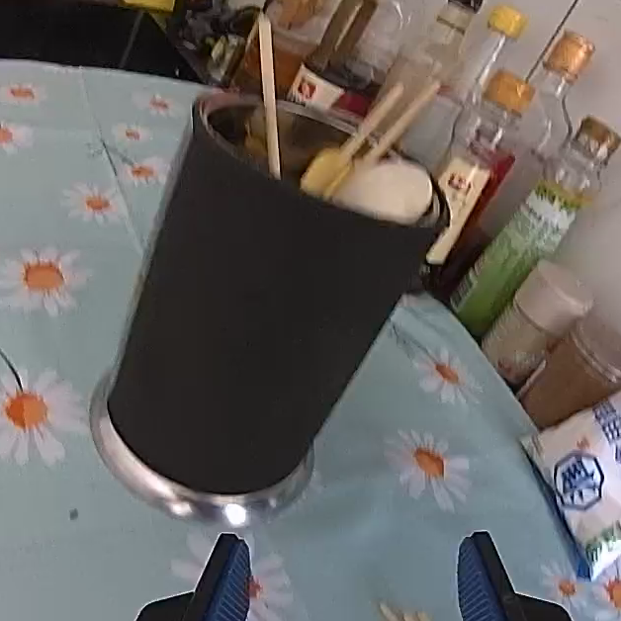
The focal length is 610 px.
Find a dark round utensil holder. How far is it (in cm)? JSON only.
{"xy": [269, 288], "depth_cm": 20.0}
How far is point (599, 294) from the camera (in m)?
0.471
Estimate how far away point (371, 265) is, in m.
0.202
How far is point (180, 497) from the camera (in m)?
0.270
